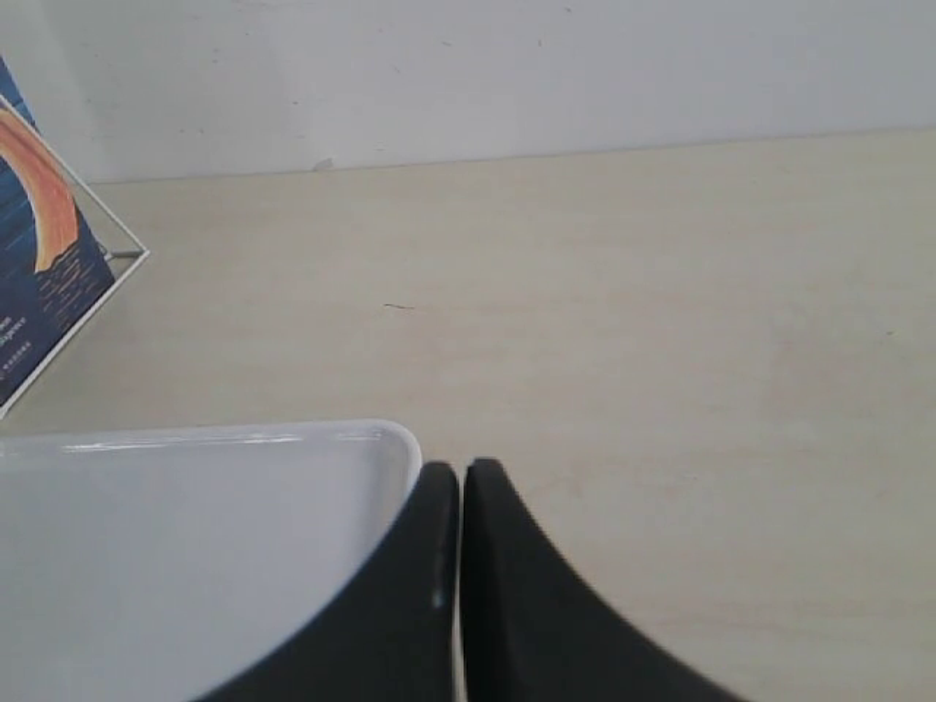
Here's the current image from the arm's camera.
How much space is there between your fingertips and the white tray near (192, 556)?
25.4 centimetres
